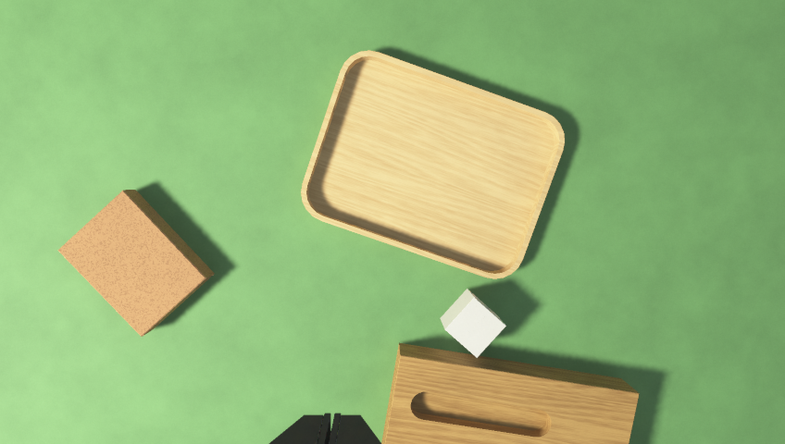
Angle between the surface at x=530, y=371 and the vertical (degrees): 0 deg
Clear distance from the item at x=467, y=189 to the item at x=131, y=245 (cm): 10.3 cm
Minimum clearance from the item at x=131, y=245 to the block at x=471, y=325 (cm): 20.7 cm
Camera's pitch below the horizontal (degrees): 86 deg
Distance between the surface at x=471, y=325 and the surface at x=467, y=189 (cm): 11.9 cm
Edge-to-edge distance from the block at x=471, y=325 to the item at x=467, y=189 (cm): 1.7 cm
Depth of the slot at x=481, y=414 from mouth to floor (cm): 1.2 cm
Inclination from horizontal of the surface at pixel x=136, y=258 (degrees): 0 deg
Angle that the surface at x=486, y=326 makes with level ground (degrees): 0 deg
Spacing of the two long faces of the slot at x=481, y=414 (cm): 2.5 cm
